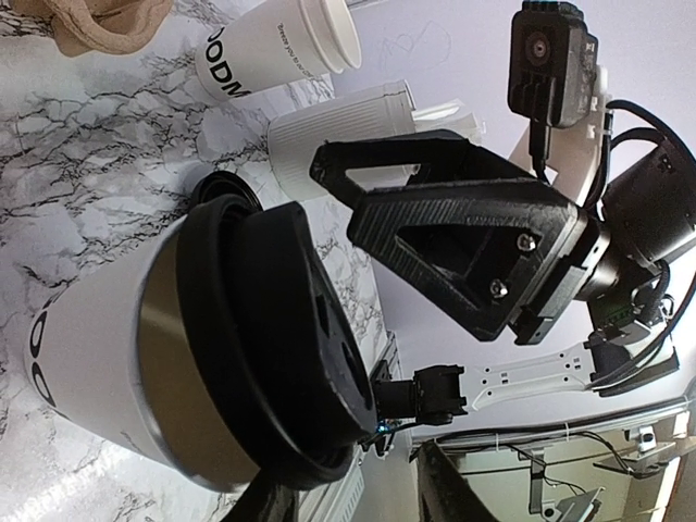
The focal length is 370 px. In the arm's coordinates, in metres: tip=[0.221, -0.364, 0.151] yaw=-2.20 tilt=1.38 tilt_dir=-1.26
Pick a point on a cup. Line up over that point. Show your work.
Cup: at (288, 40)
Spot straight below the gripper: (82, 425)
Gap right in the image ≈ 0.004 m
Gap up in the image ≈ 0.260 m
Image right, in the arm's axes = (cos(yaw), sin(yaw)) = (cos(-2.20), sin(-2.20)) = (-0.589, -0.808)
Image up, in the arm's axes = (-sin(yaw), cos(yaw)) = (0.808, -0.589)
Move = gap right × image right + gap up × image up = 0.004 × (-0.589, -0.808) + 0.260 × (0.808, -0.589) = (0.208, -0.156) m
Target = tip + move = (0.221, -0.364) + (0.208, -0.156) = (0.429, -0.520) m
Distance to move = √(0.208² + (-0.156)²) = 0.260 m
Lined up to begin with (within 0.02 m)? 0.260 ≥ 0.02, so no
